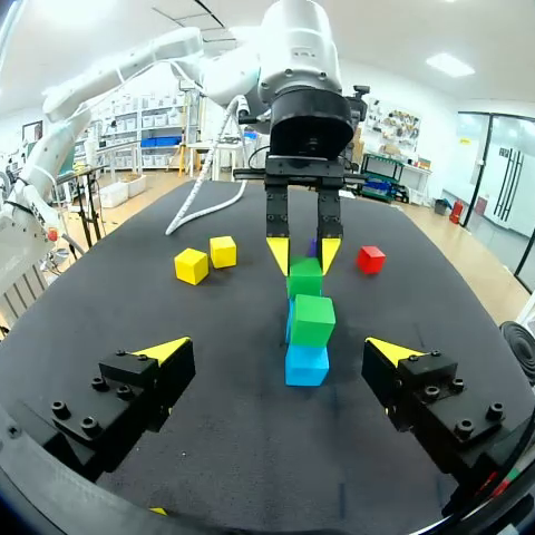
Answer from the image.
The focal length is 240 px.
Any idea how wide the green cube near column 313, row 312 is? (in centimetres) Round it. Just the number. 3
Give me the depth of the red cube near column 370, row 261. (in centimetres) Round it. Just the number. 33
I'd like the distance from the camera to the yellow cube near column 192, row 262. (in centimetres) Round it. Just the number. 26
